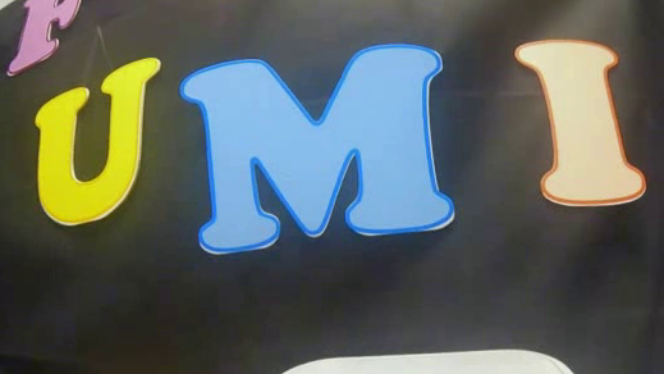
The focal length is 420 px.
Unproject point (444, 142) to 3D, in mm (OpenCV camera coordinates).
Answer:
(139, -68, 507)

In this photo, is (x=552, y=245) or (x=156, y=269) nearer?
(x=552, y=245)

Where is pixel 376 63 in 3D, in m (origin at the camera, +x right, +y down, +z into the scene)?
(0.051, -0.195, 0.534)

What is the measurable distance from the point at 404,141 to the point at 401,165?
3.7cm

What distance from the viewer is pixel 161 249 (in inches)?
21.72

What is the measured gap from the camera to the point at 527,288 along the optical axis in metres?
0.466

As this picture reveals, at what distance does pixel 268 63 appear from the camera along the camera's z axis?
0.564m

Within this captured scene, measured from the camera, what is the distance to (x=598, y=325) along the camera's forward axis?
44.0 centimetres

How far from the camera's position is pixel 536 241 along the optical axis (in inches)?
18.59

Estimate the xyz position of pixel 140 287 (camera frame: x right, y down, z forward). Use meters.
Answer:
(-0.297, 0.147, 0.554)

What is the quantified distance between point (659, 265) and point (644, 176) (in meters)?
0.151

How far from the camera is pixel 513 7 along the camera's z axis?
52.4 cm

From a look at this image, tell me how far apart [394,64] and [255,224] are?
302 millimetres

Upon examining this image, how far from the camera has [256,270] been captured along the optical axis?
525 millimetres

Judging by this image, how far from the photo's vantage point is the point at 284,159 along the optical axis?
532mm

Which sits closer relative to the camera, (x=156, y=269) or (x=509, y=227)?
(x=509, y=227)

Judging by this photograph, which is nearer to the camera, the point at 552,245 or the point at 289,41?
the point at 552,245

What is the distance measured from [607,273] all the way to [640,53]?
1.342ft

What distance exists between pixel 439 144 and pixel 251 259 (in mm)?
296

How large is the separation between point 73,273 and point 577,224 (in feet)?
2.558

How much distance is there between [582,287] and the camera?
0.452 meters
